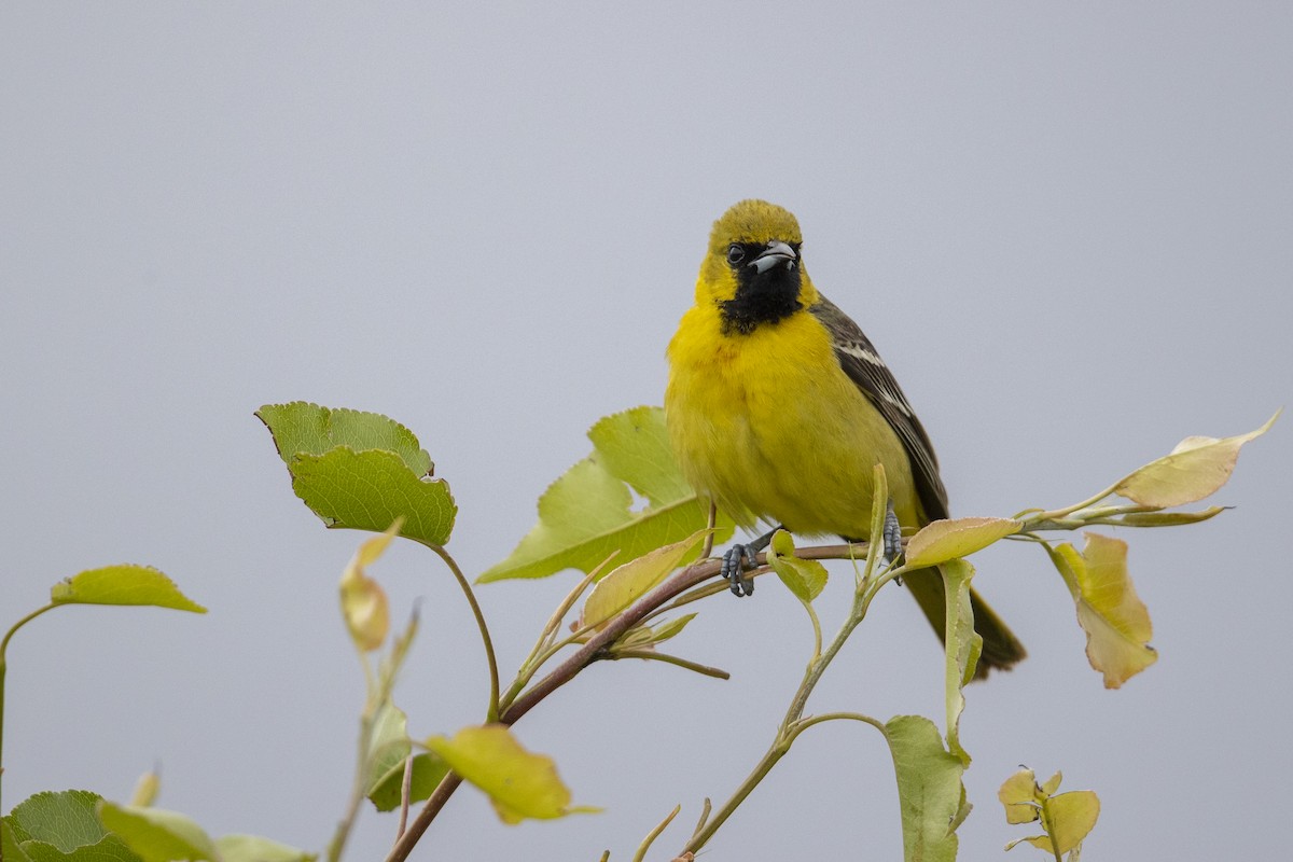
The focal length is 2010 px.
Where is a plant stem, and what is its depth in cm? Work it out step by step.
Position in the image: (480, 626)
Endpoints: (441, 545), (497, 720)
Apparent span = √((497 − 441)² + (720 − 545)²) = 184 px
True span ≈ 3.2 cm
Depth = focal length × true span / apparent span = 2010 × 3.2 / 184 = 35.0 cm
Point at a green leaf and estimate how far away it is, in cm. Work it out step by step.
Position in the image: (608, 503)
Endpoints: (481, 581), (675, 461)
Apparent span = √((675 − 481)² + (581 − 461)²) = 228 px
True span ≈ 5.1 cm
Depth = focal length × true span / apparent span = 2010 × 5.1 / 228 = 45.0 cm
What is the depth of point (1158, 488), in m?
0.36
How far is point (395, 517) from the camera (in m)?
0.37
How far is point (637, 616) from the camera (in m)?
0.37
